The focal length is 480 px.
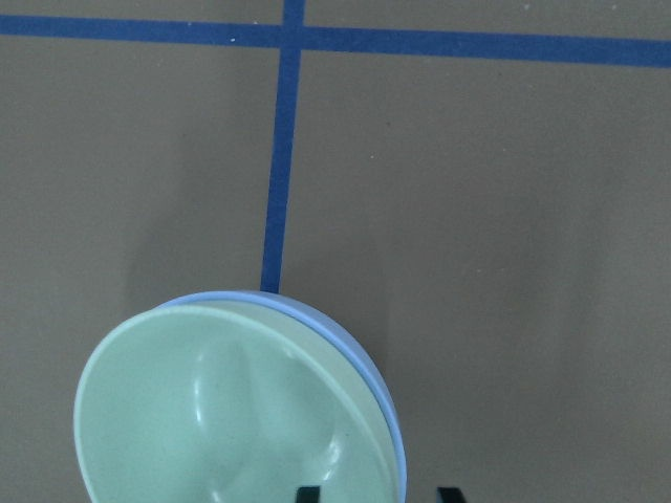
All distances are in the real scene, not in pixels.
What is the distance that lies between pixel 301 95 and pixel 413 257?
3.57 inches

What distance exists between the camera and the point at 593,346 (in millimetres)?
208

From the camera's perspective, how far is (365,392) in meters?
0.18

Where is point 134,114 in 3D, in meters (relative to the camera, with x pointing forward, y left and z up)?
(0.246, 0.102, 0.069)

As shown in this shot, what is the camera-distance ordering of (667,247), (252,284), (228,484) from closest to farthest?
(667,247), (228,484), (252,284)

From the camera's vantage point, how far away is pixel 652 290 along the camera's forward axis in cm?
19.9

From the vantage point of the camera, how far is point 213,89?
233mm

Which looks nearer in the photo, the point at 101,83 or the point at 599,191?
the point at 599,191

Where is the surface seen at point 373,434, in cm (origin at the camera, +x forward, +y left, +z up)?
(16.9, -1.3, -6.5)

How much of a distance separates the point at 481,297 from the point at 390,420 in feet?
0.23

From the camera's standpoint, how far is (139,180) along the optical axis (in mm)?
250

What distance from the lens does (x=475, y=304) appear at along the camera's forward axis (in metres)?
0.22

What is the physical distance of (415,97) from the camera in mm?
211

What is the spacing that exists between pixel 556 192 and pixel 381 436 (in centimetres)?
12.2

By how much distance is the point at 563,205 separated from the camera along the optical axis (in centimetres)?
20.3

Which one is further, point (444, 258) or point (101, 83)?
point (101, 83)

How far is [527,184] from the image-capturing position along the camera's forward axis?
205mm

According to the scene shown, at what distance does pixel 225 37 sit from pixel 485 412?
21.3 cm

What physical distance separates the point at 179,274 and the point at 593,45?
21.5 centimetres

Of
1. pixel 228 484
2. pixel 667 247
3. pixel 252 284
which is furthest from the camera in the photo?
pixel 252 284

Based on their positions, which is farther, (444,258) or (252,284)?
(252,284)

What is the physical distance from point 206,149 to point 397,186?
0.317ft

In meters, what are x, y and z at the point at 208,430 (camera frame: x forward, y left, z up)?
(0.216, 0.057, -0.081)
